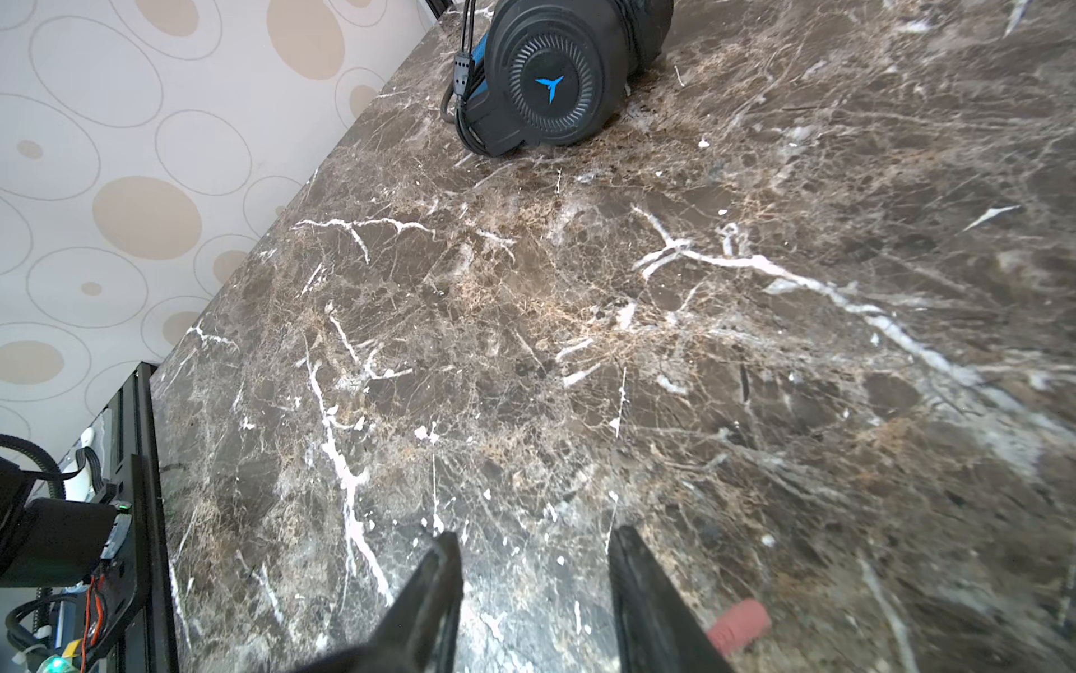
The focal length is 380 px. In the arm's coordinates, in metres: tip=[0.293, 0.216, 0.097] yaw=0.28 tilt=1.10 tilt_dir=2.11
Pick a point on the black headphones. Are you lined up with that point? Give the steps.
Black headphones: at (547, 82)
Where the gripper would land if lowered straight down: (626, 564)
Offset right in the image ≈ -0.002 m
Offset up in the image ≈ 0.259 m
Image right, in the arm's axes = (cos(yaw), sin(yaw)) = (cos(0.28), sin(0.28)) = (0.961, 0.276)
Image up, in the arm's axes = (-sin(yaw), cos(yaw)) = (-0.276, 0.961)
Move = offset right × image right + offset up × image up = -0.002 × (0.961, 0.276) + 0.259 × (-0.276, 0.961) = (-0.073, 0.248) m
Target = tip + move = (0.293, 0.216) + (-0.073, 0.248) = (0.220, 0.464) m
Length of the move = √((-0.073)² + 0.248²) = 0.259 m
Lined up (within 0.02 m)? 0.259 ≥ 0.02, so no
